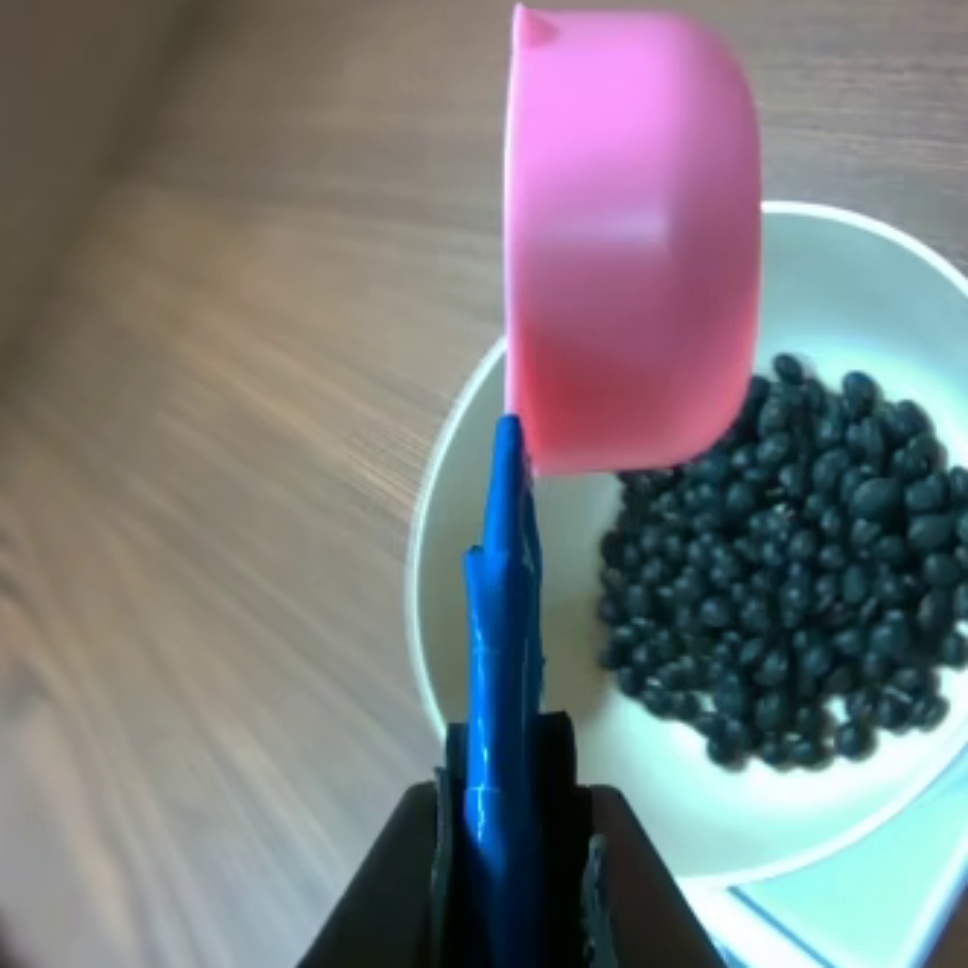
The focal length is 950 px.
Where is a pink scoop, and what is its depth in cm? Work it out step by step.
Pixel: (631, 123)
Endpoints: (505, 239), (759, 239)
Size in pixels = 759 - 505 = 254 px
Actual size ≈ 3.5 cm
Distance = focal length × actual size / size in pixels = 950 × 3.5 / 254 = 13.1 cm
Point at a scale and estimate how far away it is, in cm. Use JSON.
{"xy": [826, 934], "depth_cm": 25.1}
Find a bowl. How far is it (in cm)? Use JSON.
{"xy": [870, 307], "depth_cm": 24.2}
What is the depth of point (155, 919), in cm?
46.9
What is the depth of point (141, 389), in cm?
65.7
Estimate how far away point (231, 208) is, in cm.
65.5
